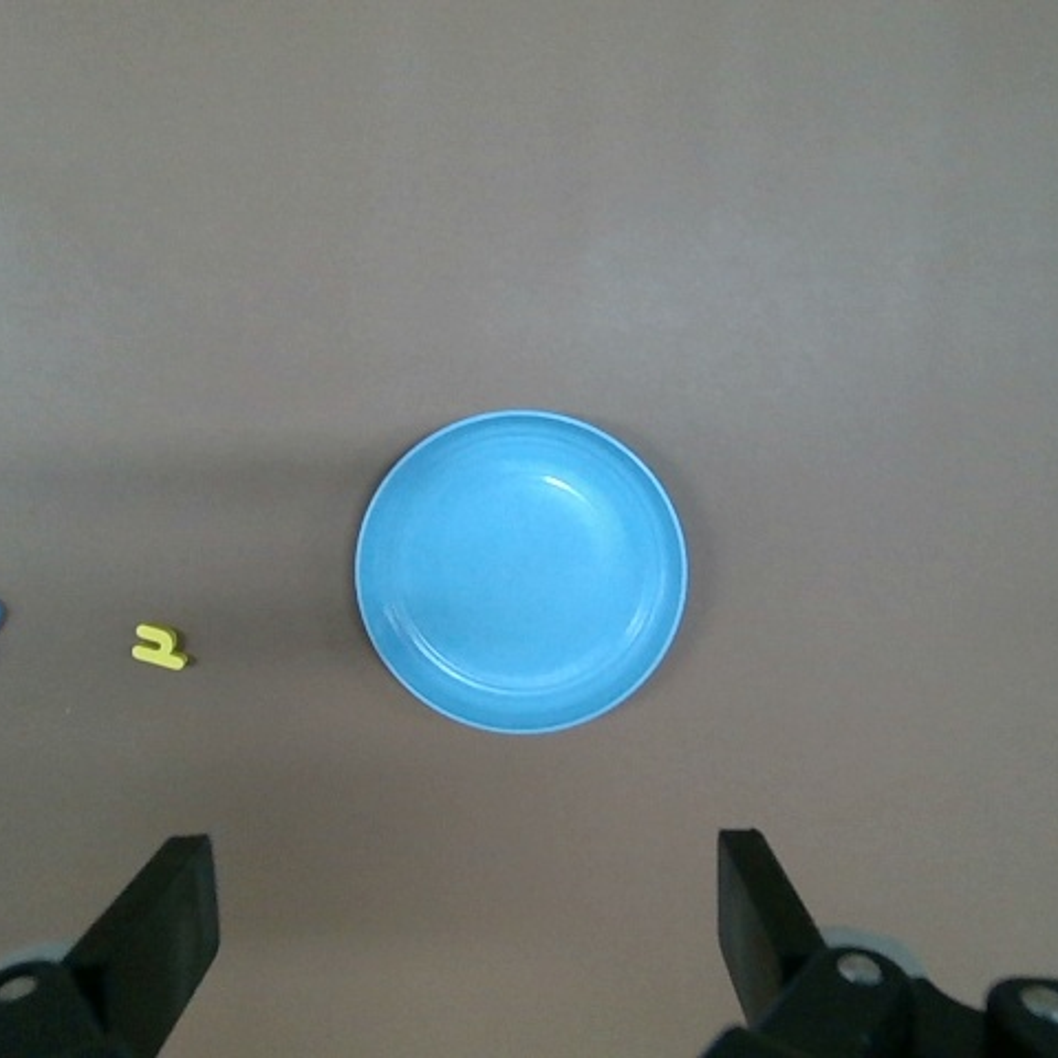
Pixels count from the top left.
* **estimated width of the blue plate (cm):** 19.7
